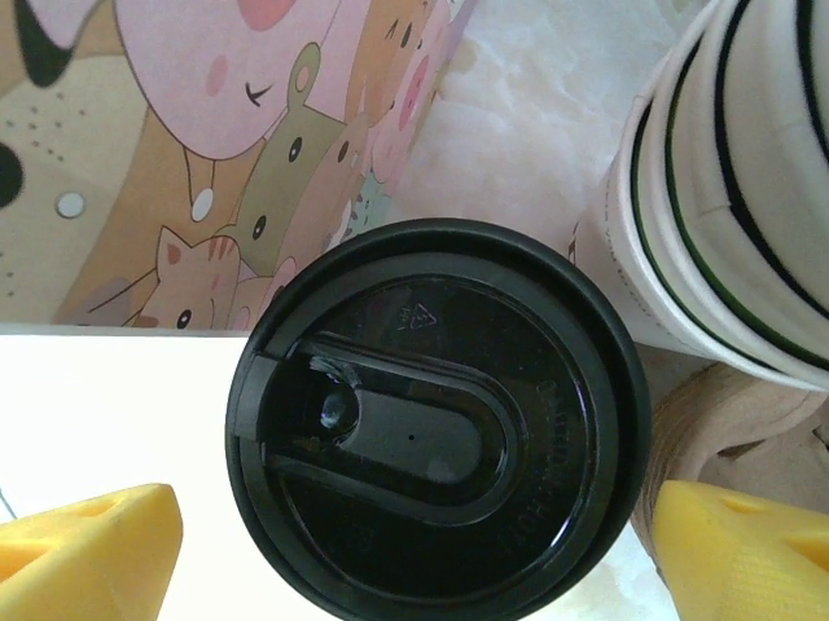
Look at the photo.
vertical distance from gripper axis to the paper bag at [233, 142] (end-effector frame)? Answer: up: 0.06 m
Say whether the arm needs to shift left or right to align with the paper bag at [233, 142]. Answer: left
If the gripper moves 0.03 m in the direction it points, is it still short of the takeout coffee at [434, 434], or not? True or false? Answer: false
